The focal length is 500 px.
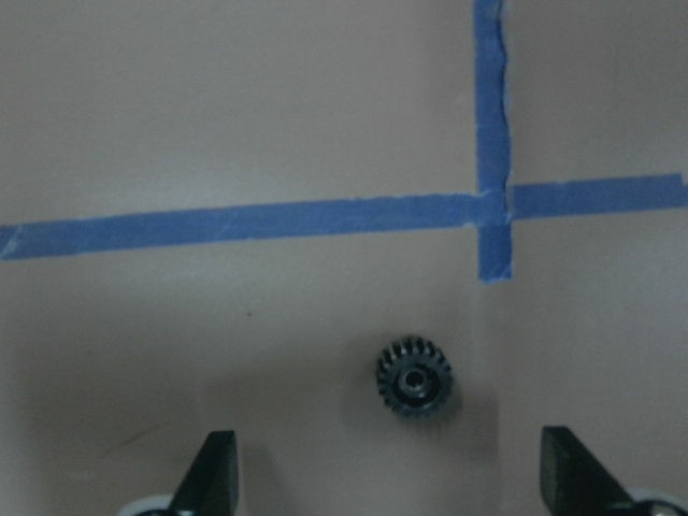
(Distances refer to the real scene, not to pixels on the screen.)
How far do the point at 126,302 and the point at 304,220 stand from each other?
0.058m

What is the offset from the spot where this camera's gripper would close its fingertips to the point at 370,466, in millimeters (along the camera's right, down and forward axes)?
(-5, 7, -4)

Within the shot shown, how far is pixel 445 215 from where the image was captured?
5.70 inches

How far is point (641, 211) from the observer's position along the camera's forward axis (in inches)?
5.73

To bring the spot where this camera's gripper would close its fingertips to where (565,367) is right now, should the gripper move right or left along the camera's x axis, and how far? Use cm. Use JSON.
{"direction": "right", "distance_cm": 5.5}

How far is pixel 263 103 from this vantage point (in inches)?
5.50

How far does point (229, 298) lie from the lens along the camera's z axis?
0.148 meters

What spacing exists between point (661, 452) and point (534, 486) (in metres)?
0.042

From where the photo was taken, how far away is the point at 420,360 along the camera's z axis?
0.467 feet

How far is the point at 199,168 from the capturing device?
142 mm

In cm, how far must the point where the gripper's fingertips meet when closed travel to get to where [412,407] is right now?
2.1

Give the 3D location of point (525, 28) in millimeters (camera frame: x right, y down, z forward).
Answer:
(49, -64, 138)

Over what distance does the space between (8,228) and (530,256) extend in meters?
0.153

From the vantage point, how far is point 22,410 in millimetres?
152

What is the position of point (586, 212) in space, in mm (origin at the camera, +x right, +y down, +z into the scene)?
(70, -14, 145)

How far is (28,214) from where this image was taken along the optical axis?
0.144 metres

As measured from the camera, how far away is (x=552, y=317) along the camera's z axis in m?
0.150

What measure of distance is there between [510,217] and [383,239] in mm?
37

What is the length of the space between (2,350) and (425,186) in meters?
0.135

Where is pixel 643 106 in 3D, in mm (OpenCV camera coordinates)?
(84, -44, 141)

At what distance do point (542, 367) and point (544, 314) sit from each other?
0.054 feet
